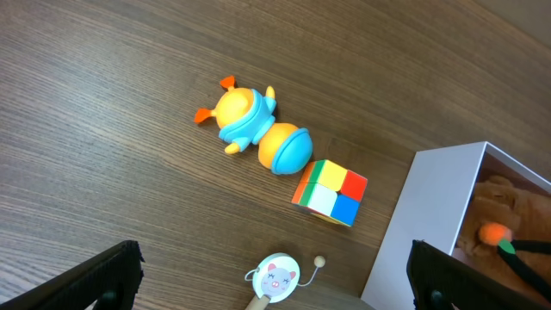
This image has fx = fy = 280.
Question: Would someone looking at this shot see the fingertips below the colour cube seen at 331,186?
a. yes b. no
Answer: a. yes

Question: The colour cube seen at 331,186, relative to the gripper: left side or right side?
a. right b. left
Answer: a. right

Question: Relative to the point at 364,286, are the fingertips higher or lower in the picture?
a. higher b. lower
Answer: a. higher

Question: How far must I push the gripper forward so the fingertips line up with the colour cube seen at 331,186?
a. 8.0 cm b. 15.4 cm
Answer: b. 15.4 cm

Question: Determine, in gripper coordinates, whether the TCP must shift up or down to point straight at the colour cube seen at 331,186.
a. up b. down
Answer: b. down

